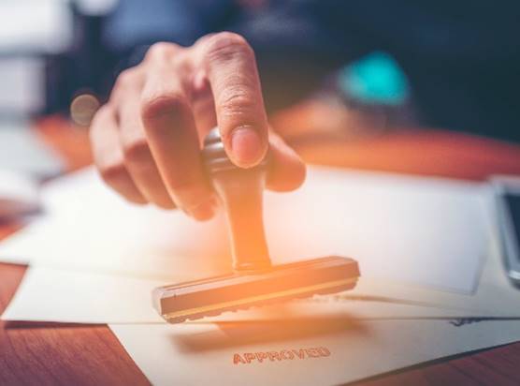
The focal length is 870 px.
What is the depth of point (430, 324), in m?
0.38
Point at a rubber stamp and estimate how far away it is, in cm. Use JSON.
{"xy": [249, 253], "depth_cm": 40.0}
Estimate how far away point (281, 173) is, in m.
0.43
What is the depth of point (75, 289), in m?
0.42
